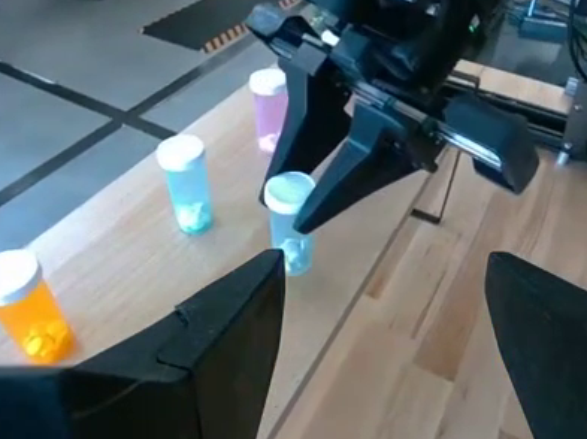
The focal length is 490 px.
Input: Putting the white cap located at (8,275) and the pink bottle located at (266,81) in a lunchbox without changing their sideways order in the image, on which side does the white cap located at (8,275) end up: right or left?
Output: Left
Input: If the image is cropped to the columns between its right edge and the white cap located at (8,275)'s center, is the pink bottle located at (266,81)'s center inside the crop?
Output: Yes
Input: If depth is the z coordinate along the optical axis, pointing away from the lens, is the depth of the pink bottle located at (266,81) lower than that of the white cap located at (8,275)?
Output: No
